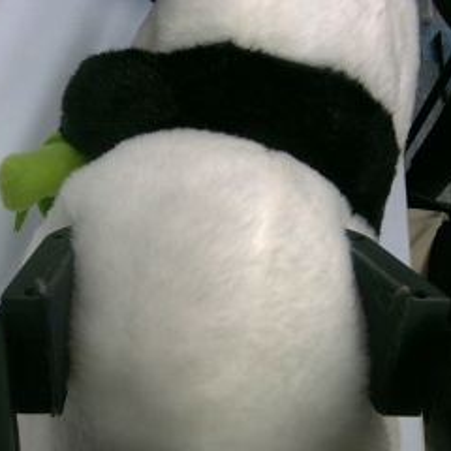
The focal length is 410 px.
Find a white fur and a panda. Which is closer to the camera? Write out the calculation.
White fur: at (220, 363), depth: about 7.3 cm
Panda: at (235, 121), depth: about 12.4 cm
Depths: 7.3 < 12.4
Answer: white fur
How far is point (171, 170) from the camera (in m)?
0.11
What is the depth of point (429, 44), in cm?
133.6
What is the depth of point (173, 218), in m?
0.08
